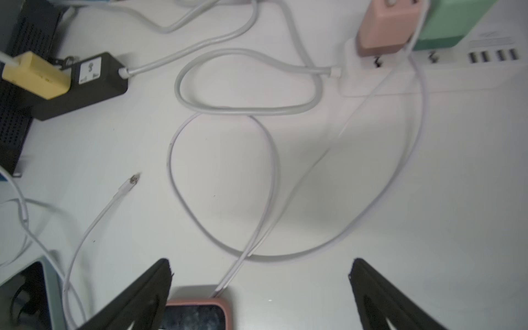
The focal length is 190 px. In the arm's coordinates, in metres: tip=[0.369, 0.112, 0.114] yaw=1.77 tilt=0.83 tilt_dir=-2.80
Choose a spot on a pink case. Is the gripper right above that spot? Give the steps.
Pink case: at (197, 302)
Spot straight below the gripper: (275, 252)
Offset right in the image ≈ -0.074 m
Offset up in the image ≈ -0.041 m
Image right, in the arm's axes = (cos(yaw), sin(yaw)) = (cos(1.77), sin(1.77)) = (-0.198, 0.980)
Image up, in the arm's axes = (-sin(yaw), cos(yaw)) = (-0.980, -0.198)
Move = offset right × image right + offset up × image up = -0.074 × (-0.198, 0.980) + (-0.041) × (-0.980, -0.198) = (0.055, -0.064) m
Goal = tip + move = (0.369, 0.112) + (0.055, -0.064) = (0.424, 0.048) m
Length of the move = √(0.055² + (-0.064)²) = 0.084 m
Lined up (within 0.02 m)? 0.084 ≥ 0.02, so no
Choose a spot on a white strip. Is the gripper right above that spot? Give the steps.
White strip: at (456, 71)
Spot straight below the gripper: (275, 252)
Offset right in the image ≈ 0.185 m
Offset up in the image ≈ 0.157 m
Image right, in the arm's axes = (cos(yaw), sin(yaw)) = (cos(1.77), sin(1.77)) = (-0.198, 0.980)
Image up, in the arm's axes = (-sin(yaw), cos(yaw)) = (-0.980, -0.198)
Move = offset right × image right + offset up × image up = 0.185 × (-0.198, 0.980) + 0.157 × (-0.980, -0.198) = (-0.190, 0.150) m
Goal = tip + move = (0.369, 0.112) + (-0.190, 0.150) = (0.179, 0.262) m
Length of the move = √((-0.190)² + 0.150²) = 0.242 m
Lined up (within 0.02 m)? 0.242 ≥ 0.02, so no
